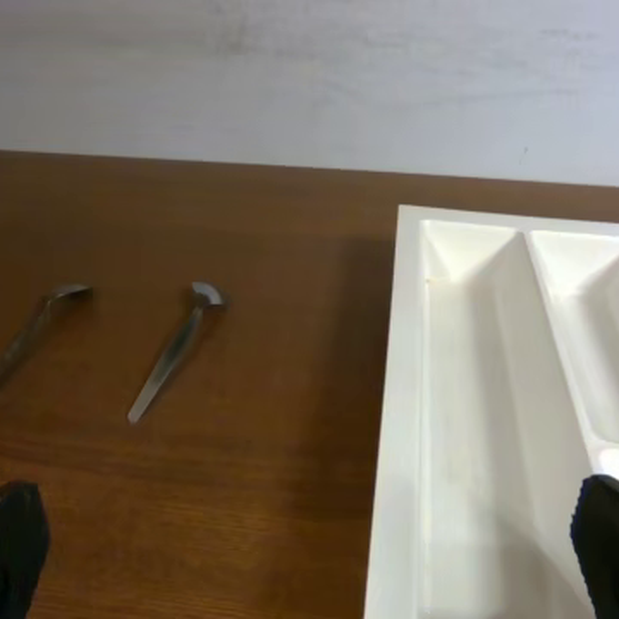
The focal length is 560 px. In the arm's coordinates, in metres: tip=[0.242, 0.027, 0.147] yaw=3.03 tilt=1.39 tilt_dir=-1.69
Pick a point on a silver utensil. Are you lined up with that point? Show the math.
Silver utensil: at (207, 294)
Spot straight below the gripper: below the image
Error right in the image ≈ -0.077 m
Error up in the image ≈ 0.285 m
Image right, in the arm's axes = (cos(yaw), sin(yaw)) = (cos(3.03), sin(3.03)) = (-0.994, 0.111)
Image up, in the arm's axes = (-sin(yaw), cos(yaw)) = (-0.111, -0.994)
Move = error right × image right + error up × image up = -0.077 × (-0.994, 0.111) + 0.285 × (-0.111, -0.994) = (0.045, -0.292) m
Target = tip + move = (0.242, 0.027) + (0.045, -0.292) = (0.287, -0.265) m
Length of the move = √(0.045² + (-0.292)²) = 0.295 m
Lined up (within 0.02 m)? 0.295 ≥ 0.02, so no
